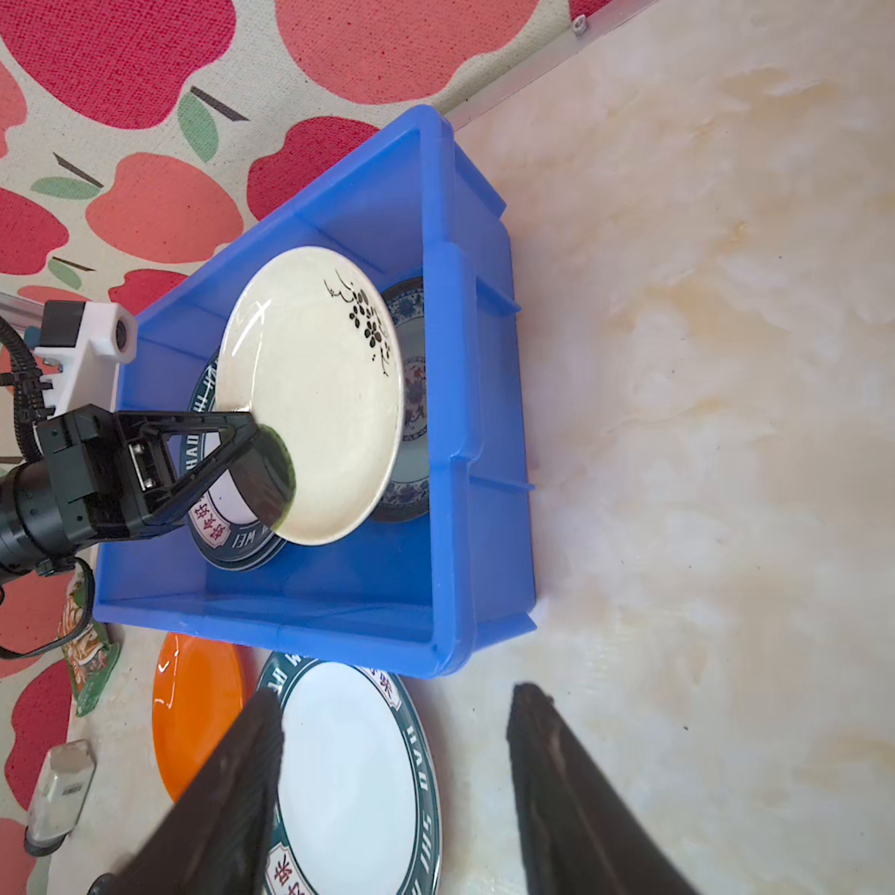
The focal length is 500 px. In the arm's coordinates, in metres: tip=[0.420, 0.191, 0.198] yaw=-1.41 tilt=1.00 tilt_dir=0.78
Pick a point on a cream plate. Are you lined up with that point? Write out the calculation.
Cream plate: at (308, 368)
Spot straight below the gripper: (656, 637)
Error right in the image ≈ -0.144 m
Error up in the image ≈ 0.135 m
Image right, in the arm's axes = (cos(yaw), sin(yaw)) = (cos(-1.41), sin(-1.41)) = (0.160, -0.987)
Image up, in the arm's axes = (-sin(yaw), cos(yaw)) = (0.987, 0.160)
Move = error right × image right + error up × image up = -0.144 × (0.160, -0.987) + 0.135 × (0.987, 0.160) = (0.110, 0.164) m
Goal = tip + move = (0.420, 0.191) + (0.110, 0.164) = (0.530, 0.355) m
Distance to move = √(0.110² + 0.164²) = 0.197 m
Lined up (within 0.02 m)? 0.197 ≥ 0.02, so no
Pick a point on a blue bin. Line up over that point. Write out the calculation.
Blue bin: at (408, 594)
Spot straight below the gripper: (656, 637)
Error right in the image ≈ -0.140 m
Error up in the image ≈ 0.016 m
Image right, in the arm's axes = (cos(yaw), sin(yaw)) = (cos(-1.41), sin(-1.41)) = (0.160, -0.987)
Image up, in the arm's axes = (-sin(yaw), cos(yaw)) = (0.987, 0.160)
Move = error right × image right + error up × image up = -0.140 × (0.160, -0.987) + 0.016 × (0.987, 0.160) = (-0.007, 0.141) m
Goal = tip + move = (0.420, 0.191) + (-0.007, 0.141) = (0.413, 0.332) m
Distance to move = √((-0.007)² + 0.141²) = 0.141 m
Already lined up (within 0.02 m)? 0.141 ≥ 0.02, so no
